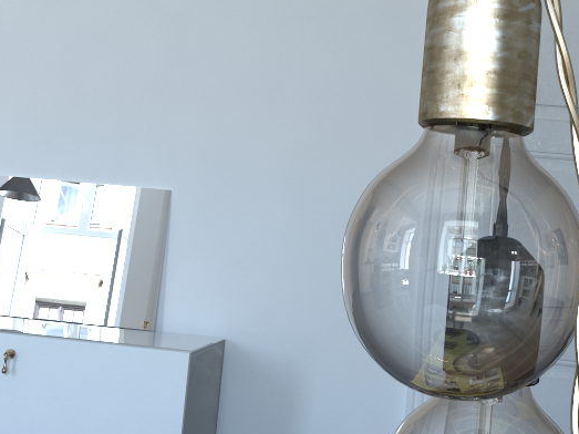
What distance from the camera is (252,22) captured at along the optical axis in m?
3.53

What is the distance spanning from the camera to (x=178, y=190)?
354 centimetres

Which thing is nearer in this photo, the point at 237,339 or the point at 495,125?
the point at 495,125

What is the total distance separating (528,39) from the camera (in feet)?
0.94

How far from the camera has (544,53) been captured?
3.44 m

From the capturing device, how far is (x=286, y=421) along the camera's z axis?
3448 millimetres

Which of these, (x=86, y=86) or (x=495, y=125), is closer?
(x=495, y=125)

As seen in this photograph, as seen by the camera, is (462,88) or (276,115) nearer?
(462,88)

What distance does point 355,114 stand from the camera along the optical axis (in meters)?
3.47

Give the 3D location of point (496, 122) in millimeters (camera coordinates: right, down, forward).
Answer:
(60, -28, 281)

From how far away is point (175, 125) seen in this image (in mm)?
3552

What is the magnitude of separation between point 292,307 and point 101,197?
0.80m

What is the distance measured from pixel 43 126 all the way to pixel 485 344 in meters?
3.51

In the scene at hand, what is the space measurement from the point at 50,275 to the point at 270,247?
0.80 metres

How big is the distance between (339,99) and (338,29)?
255mm

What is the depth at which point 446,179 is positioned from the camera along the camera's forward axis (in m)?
0.27

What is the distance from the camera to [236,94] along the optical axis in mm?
3529

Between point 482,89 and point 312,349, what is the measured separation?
10.5 feet

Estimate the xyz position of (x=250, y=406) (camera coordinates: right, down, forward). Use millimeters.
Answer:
(-135, 665, 3467)

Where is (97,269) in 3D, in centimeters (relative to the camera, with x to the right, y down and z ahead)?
(-69, 19, 353)

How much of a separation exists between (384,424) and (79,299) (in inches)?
45.9
